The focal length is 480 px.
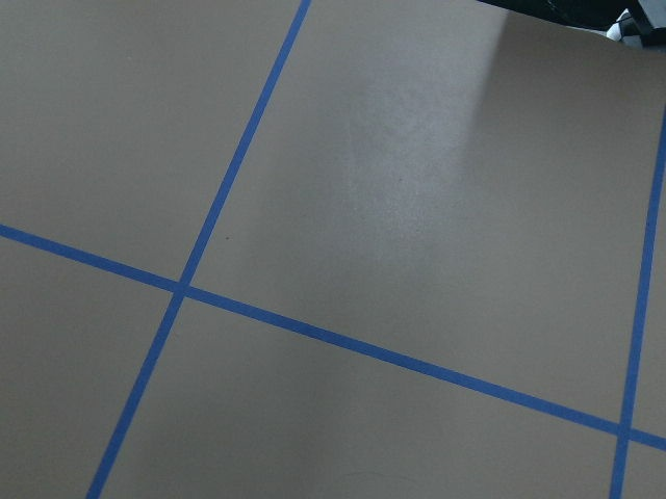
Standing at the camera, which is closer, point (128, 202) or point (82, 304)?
point (82, 304)

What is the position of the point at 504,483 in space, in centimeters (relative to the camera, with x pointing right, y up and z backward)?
(13.9, -19.3, -39.3)

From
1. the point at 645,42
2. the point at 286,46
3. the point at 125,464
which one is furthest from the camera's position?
the point at 645,42

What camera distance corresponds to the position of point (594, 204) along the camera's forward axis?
0.47 meters

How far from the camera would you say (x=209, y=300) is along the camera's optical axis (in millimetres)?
424

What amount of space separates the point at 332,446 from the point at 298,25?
419 millimetres

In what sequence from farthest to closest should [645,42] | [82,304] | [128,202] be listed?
[645,42] > [128,202] > [82,304]

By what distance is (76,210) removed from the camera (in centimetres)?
44.2

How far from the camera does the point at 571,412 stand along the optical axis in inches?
16.20

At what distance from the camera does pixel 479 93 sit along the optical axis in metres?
0.50

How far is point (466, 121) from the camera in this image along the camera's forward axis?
48.8 centimetres

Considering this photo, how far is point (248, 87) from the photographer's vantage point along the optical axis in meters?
0.49

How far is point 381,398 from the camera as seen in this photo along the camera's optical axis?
1.337 feet

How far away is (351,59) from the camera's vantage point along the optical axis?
503 mm

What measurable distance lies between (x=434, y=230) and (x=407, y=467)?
8.19 inches

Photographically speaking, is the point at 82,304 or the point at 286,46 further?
the point at 286,46

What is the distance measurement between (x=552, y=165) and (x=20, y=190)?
509mm

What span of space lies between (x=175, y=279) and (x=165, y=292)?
14 millimetres

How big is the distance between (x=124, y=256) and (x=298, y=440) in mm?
222

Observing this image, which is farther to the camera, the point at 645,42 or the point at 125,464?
the point at 645,42

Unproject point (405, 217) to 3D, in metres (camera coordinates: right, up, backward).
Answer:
(0.067, 0.029, -0.456)

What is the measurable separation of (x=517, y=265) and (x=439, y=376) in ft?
0.42

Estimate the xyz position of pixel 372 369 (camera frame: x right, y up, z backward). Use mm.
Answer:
(33, -105, -414)
